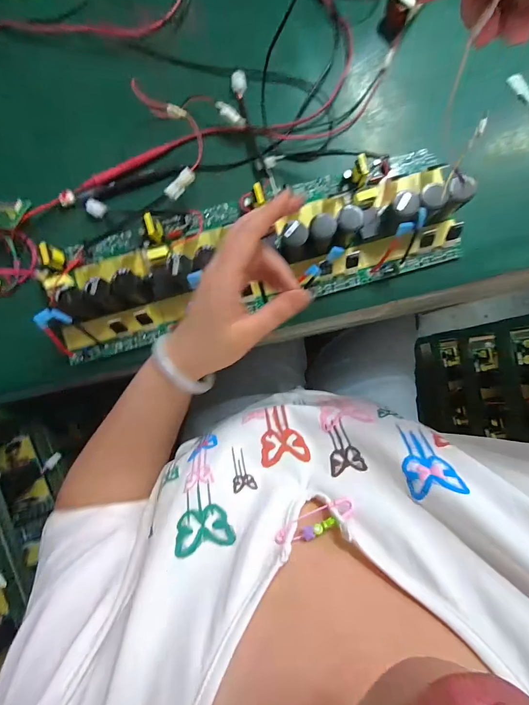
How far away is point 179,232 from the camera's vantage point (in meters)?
0.40

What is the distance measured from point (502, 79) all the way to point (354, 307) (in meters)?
0.32

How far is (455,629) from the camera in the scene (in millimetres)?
170

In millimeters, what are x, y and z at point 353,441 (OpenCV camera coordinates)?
(72, 73, 270)

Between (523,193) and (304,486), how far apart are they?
1.445 ft

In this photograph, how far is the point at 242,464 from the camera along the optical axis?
271 millimetres

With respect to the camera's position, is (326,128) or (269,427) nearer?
(269,427)

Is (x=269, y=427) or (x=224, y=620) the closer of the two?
(x=224, y=620)

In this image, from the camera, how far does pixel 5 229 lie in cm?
38.9

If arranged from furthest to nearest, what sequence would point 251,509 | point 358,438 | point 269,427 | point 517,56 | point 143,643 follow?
point 517,56 → point 269,427 → point 358,438 → point 251,509 → point 143,643

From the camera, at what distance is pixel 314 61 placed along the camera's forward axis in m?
0.41

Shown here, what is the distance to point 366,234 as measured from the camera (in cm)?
37.9

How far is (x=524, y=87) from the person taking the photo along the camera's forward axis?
0.39 meters

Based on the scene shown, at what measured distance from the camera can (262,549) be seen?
22.0cm

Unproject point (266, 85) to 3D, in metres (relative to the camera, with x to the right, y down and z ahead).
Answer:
(0.003, -0.325, 0.408)

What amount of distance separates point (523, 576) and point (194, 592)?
0.607ft

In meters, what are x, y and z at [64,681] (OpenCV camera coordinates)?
(-0.109, 0.179, 0.185)

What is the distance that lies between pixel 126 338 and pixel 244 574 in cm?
29.3

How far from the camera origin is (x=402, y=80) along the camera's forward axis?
402 millimetres

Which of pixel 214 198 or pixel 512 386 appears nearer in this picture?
pixel 214 198

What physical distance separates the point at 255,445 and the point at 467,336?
0.71m

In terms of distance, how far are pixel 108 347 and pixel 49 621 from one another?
0.26 meters

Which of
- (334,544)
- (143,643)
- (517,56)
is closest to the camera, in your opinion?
(143,643)
